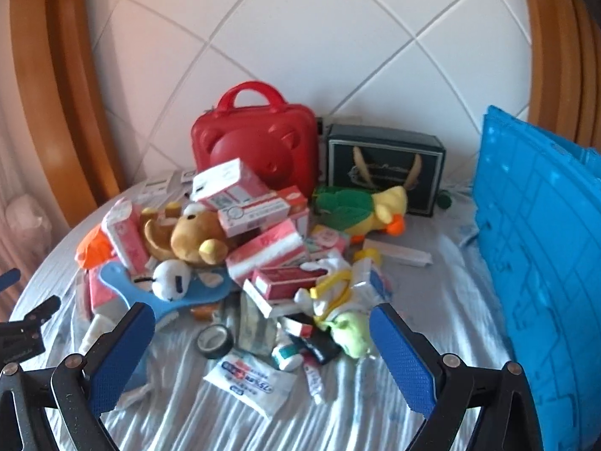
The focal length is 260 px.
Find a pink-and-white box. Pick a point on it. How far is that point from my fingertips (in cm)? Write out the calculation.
Where the fingertips would meet: at (264, 300), depth ≈ 12.9 cm
Pink-and-white box: at (228, 184), depth ≈ 37.0 cm
Ahead = object depth − fingertip depth = 37.0 − 12.9 = 24.1 cm
Right of the fingertips ≈ -4.9 cm
Down from the fingertips ≈ -9.8 cm
Straight-line distance = √(ahead² + right² + down²) = √(24.1² + (-4.9)² + (-9.8)²) = 26.5 cm
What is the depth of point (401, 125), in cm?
65.1
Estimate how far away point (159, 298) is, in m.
0.388
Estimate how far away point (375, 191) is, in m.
0.547
